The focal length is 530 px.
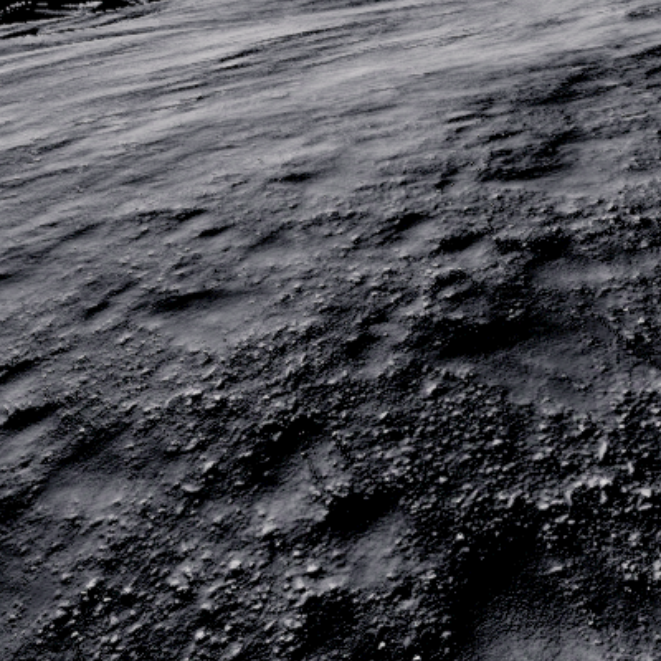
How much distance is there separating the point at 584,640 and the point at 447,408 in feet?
7.00

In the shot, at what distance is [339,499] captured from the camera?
469cm

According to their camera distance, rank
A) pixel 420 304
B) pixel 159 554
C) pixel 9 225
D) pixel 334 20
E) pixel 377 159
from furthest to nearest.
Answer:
pixel 334 20 > pixel 9 225 > pixel 377 159 > pixel 420 304 > pixel 159 554

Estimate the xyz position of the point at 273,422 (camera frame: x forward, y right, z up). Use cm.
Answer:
(546, -58, -93)

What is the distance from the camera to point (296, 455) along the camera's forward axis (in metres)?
5.11

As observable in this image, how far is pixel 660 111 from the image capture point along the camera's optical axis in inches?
389

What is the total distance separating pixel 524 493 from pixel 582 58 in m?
13.9

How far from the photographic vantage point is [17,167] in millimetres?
14933

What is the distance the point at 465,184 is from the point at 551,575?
6400 mm

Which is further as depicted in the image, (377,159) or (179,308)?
(377,159)

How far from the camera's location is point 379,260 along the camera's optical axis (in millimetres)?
7330

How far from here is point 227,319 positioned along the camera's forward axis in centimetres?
693

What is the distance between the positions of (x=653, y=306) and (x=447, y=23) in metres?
24.5

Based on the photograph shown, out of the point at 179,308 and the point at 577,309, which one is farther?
the point at 179,308

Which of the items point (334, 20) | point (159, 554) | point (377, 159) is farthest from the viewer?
point (334, 20)

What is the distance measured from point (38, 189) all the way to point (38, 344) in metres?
7.28

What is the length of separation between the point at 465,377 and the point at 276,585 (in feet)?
8.74

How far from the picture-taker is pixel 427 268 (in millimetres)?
6964

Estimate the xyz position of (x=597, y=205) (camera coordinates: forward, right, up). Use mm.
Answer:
(7398, 3763, 1772)

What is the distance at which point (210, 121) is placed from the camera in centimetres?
1507

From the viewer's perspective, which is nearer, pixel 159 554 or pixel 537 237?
pixel 159 554

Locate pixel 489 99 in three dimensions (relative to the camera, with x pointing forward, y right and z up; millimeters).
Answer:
(12256, 3750, 5439)

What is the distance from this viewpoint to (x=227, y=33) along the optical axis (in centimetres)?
3799
